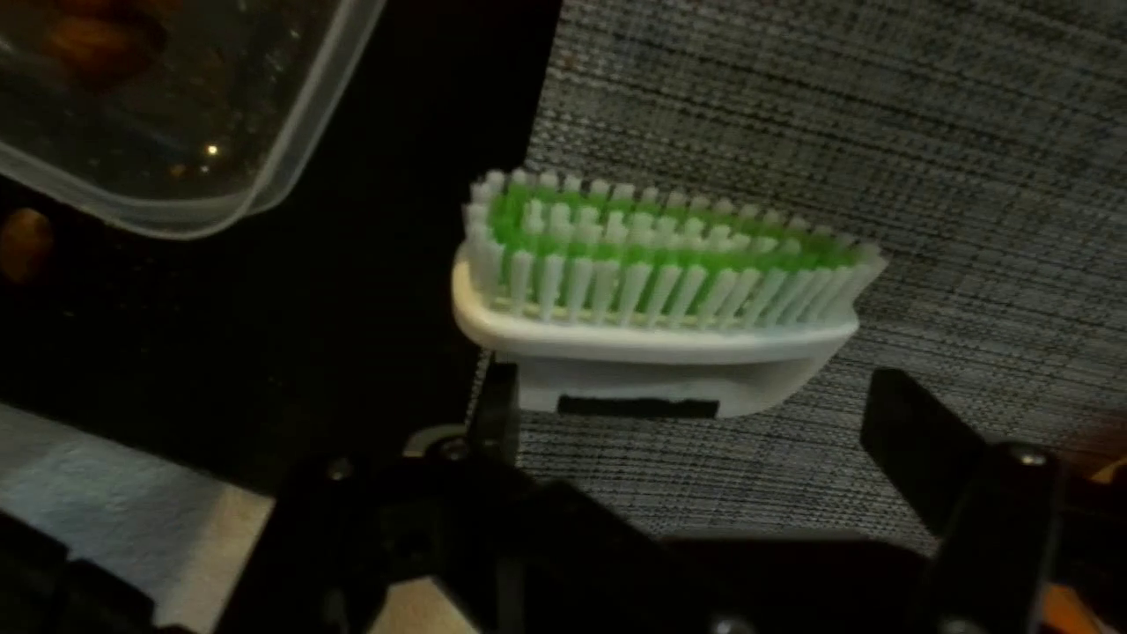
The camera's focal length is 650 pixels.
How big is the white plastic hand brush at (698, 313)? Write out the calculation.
Physical size ≈ 10.1 cm
Opposite edges: (453, 278), (850, 336)
Size in pixels = √((850 - 453)² + (336 - 278)²) = 401 px
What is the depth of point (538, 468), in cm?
21.4
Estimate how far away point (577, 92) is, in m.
0.155
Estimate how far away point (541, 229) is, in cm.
14.1
